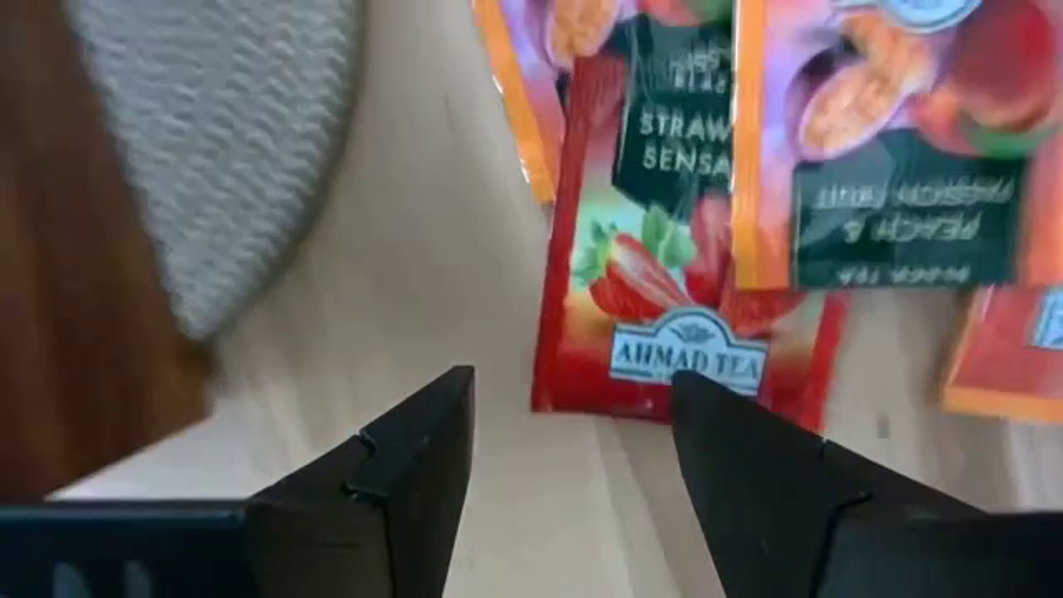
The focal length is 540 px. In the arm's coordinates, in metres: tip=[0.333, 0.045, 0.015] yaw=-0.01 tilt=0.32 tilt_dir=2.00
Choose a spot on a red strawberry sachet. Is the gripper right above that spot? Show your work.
Red strawberry sachet: pixel (681, 283)
Going straight down, the gripper lands at: (587, 386)
Gap right in the image ~ 0.020 m
Gap up in the image ~ 0.023 m
Image right, in the arm's axes = (cos(yaw), sin(yaw)) = (cos(-0.01), sin(-0.01)) = (1.000, -0.010)
Image up, in the arm's axes = (-sin(yaw), cos(yaw)) = (0.010, 1.000)
Move = gap right * image right + gap up * image up = 0.020 * (1.000, -0.010) + 0.023 * (0.010, 1.000) = (0.020, 0.023) m
Target = tip + move = (0.333, 0.045) + (0.020, 0.023) = (0.353, 0.068) m
Distance to move = sqrt(0.020**2 + 0.023**2) = 0.030 m
Lined up (within 0.02 m)? 0.030 >= 0.02, so no
